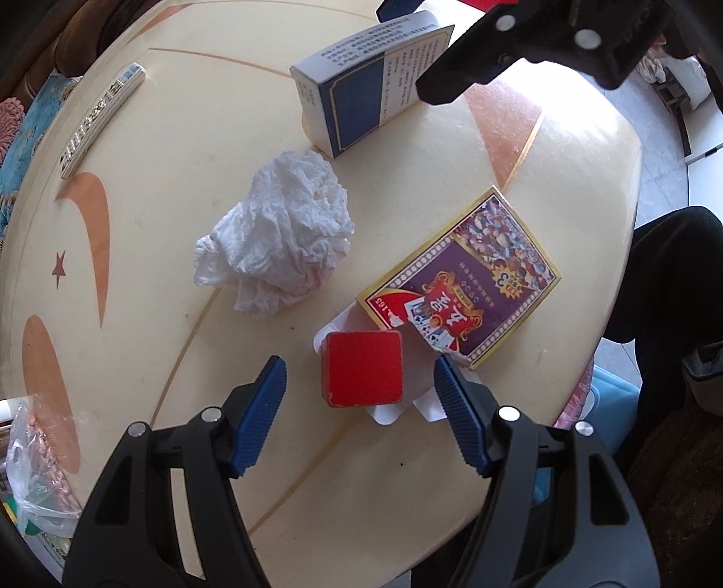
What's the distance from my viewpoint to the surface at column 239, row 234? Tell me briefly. Around 10.0 centimeters.
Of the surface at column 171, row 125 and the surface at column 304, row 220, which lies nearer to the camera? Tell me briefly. the surface at column 304, row 220
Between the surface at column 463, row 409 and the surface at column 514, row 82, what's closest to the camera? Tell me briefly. Closer: the surface at column 463, row 409
